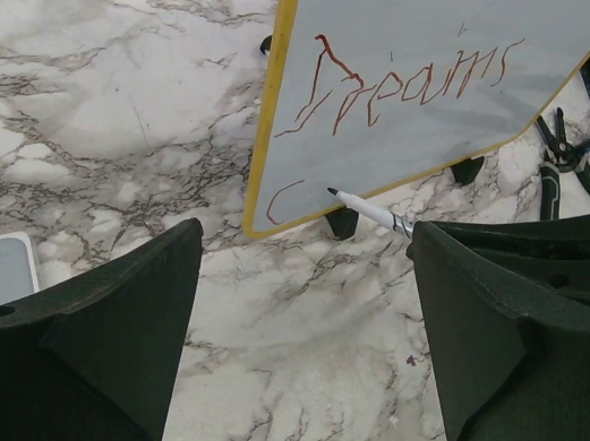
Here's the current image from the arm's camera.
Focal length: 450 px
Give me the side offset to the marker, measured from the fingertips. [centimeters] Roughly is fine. right: 3 centimetres
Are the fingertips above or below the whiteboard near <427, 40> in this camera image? below
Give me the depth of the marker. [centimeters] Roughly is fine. approx. 26 centimetres
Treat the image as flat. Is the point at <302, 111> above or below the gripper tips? above
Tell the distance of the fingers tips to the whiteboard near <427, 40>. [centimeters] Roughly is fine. approx. 13 centimetres
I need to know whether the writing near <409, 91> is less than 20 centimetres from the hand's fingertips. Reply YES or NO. YES
